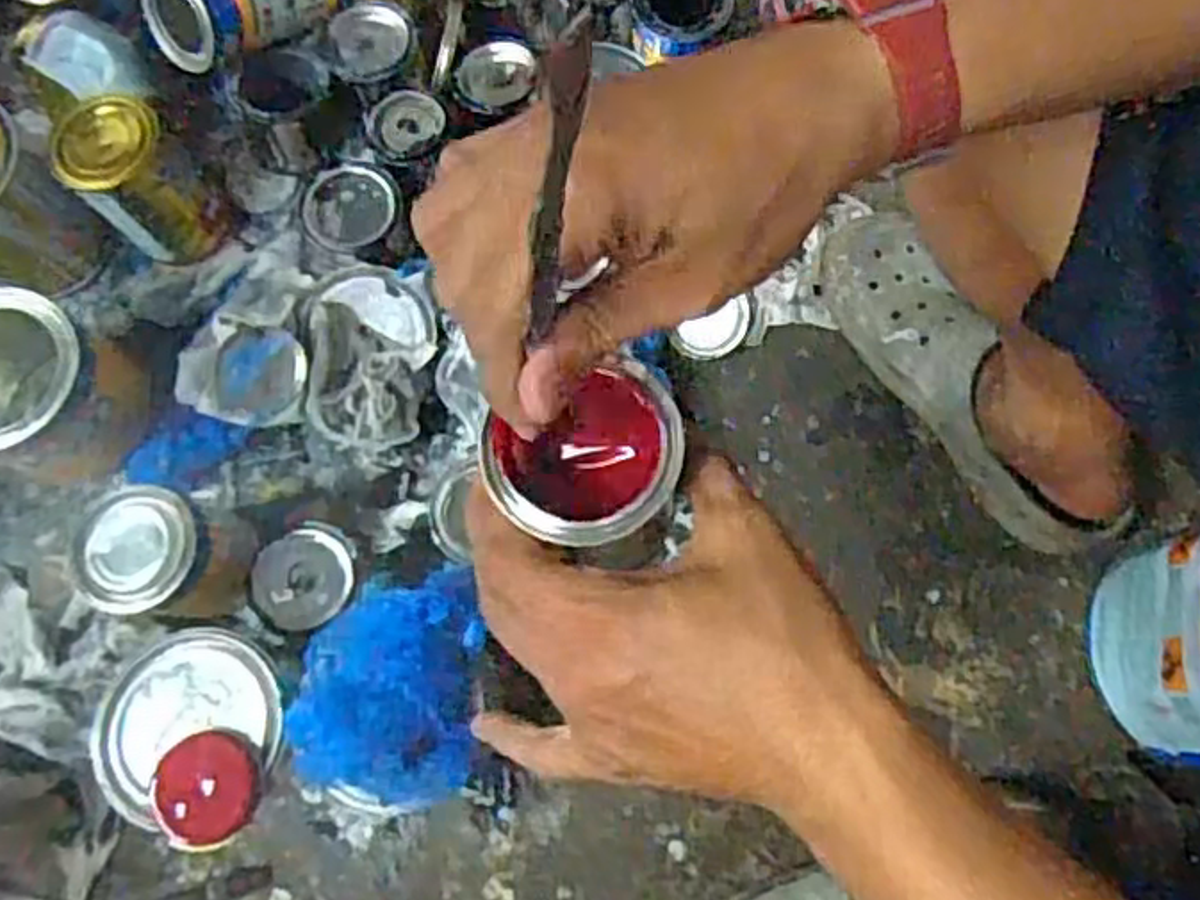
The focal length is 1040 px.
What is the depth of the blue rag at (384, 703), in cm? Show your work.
Endpoints: (399, 583), (399, 809)
Real size ≈ 12.5 cm
Apparent size = 809 − 583 = 226 px
Distance = focal length × real size ÷ apparent size = 1040 × 12.5 ÷ 226 = 57.5 cm
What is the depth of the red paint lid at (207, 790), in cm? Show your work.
Endpoints: (207, 729), (206, 850)
Real size ≈ 6.7 cm
Apparent size = √((207 − 206)² + (850 − 729)²) = 121 px
Distance = focal length × real size ÷ apparent size = 1040 × 6.7 ÷ 121 = 57.6 cm
